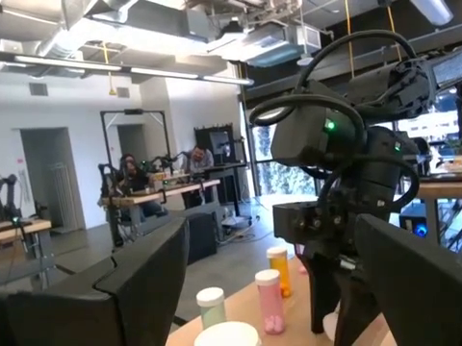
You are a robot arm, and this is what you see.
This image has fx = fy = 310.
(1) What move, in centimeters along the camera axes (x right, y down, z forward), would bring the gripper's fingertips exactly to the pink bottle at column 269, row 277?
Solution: (1.8, 8.9, 22.4)
